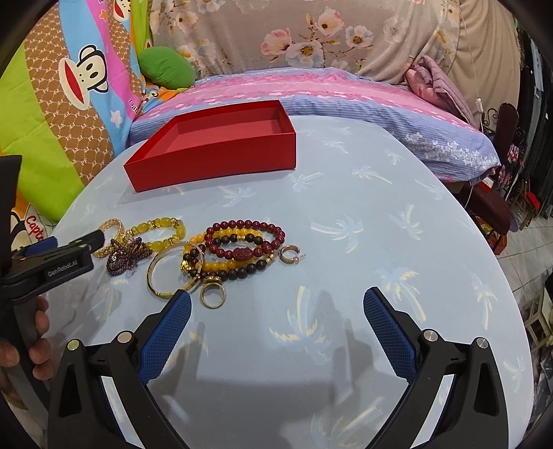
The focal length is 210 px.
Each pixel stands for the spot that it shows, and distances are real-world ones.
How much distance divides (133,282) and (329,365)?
0.178 meters

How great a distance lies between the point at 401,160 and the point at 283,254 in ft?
0.851

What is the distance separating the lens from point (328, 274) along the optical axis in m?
0.163

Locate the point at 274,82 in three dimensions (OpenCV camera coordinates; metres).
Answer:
(-0.012, -0.624, 0.730)

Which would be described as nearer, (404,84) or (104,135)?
(104,135)

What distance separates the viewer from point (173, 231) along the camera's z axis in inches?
8.18

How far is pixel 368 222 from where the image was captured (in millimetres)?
199

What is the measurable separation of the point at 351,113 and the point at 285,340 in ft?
1.755

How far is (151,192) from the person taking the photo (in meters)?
0.263

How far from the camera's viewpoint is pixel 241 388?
4.21 inches

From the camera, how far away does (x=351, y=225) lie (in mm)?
198

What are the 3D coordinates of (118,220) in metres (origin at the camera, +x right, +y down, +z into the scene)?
(-0.203, -0.016, 0.217)

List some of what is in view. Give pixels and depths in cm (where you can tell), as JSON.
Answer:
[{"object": "light blue palm-print cloth", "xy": [363, 225], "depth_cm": 19.7}, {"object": "dark chair", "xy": [494, 207]}, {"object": "thin gold bangle", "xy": [176, 273]}, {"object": "gold ring", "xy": [213, 295]}, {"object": "small hoop earring", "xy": [290, 255]}]

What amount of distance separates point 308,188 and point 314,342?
0.547 ft

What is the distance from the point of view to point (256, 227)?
19.9 centimetres

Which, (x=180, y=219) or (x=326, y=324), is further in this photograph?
(x=180, y=219)

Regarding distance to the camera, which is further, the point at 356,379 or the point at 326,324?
the point at 326,324

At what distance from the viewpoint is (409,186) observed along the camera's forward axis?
239 millimetres
